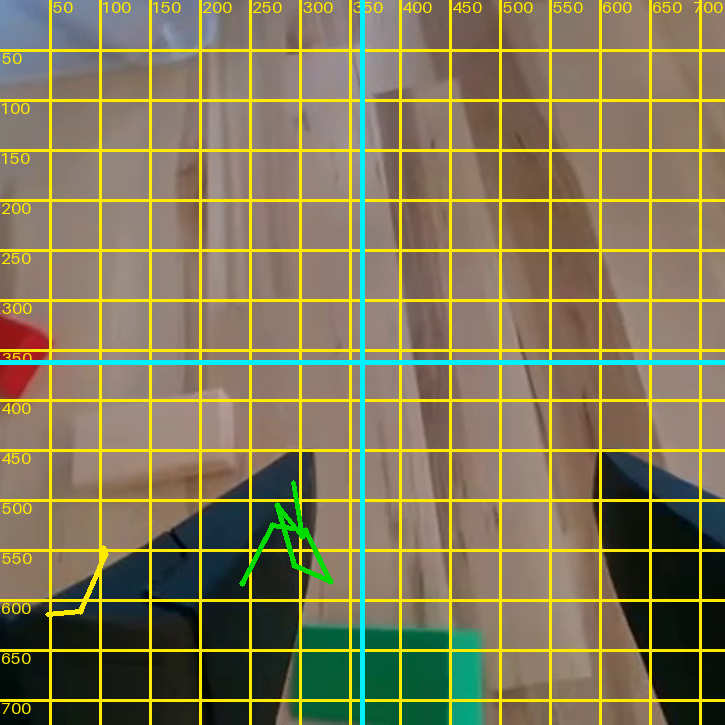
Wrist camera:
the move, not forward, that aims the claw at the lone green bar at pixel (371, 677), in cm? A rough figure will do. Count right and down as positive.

-2, +12

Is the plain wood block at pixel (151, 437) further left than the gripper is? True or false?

true

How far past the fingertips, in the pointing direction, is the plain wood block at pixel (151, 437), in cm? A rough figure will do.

13

